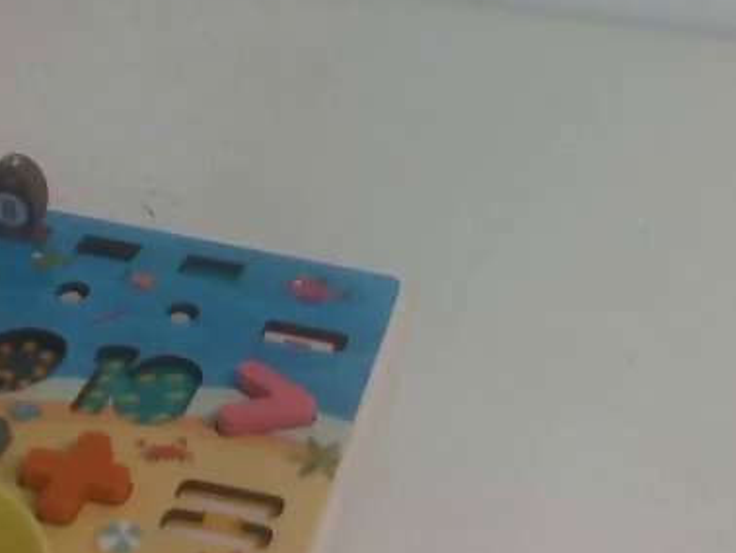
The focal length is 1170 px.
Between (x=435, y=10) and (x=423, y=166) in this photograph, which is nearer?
(x=423, y=166)

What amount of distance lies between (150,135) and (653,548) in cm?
33.6

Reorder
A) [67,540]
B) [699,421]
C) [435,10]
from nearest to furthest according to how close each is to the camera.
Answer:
1. [67,540]
2. [699,421]
3. [435,10]

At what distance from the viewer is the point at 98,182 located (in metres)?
0.563

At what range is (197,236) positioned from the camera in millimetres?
532

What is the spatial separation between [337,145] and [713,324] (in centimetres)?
21.8

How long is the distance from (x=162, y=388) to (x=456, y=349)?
119 millimetres

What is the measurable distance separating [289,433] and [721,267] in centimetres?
24.0

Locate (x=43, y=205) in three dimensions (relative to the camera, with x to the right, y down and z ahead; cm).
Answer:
(-13.7, -3.1, 51.0)

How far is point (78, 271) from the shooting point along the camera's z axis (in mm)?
497

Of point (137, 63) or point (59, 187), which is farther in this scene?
point (137, 63)

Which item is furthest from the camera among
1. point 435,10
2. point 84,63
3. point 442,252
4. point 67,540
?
point 435,10

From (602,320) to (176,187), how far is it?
0.211m

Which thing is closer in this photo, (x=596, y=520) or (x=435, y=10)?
(x=596, y=520)

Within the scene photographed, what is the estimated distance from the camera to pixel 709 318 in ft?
1.690

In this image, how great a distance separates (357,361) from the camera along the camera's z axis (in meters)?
0.464

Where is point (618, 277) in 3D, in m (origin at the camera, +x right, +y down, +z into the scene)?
(0.115, 0.001, 0.536)

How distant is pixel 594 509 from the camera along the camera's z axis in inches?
16.17

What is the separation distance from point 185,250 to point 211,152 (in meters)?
0.093

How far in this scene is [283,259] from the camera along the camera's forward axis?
519mm

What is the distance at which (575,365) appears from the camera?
18.83 inches

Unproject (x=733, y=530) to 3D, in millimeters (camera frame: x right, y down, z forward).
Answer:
(127, 88, 408)

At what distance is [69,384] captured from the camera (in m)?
0.438
